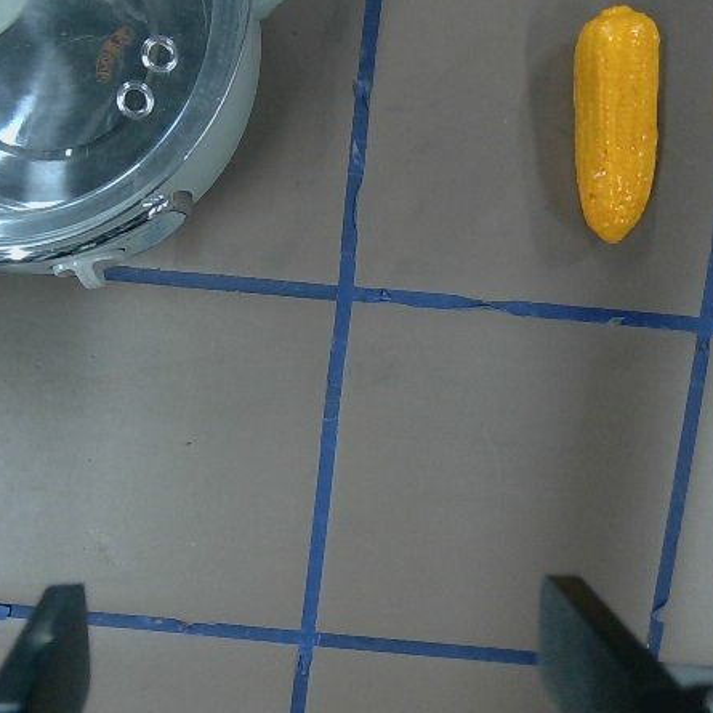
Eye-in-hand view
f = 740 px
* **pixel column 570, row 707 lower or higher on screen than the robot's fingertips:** lower
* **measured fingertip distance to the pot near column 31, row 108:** 35.3 cm
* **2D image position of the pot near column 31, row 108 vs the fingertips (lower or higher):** higher
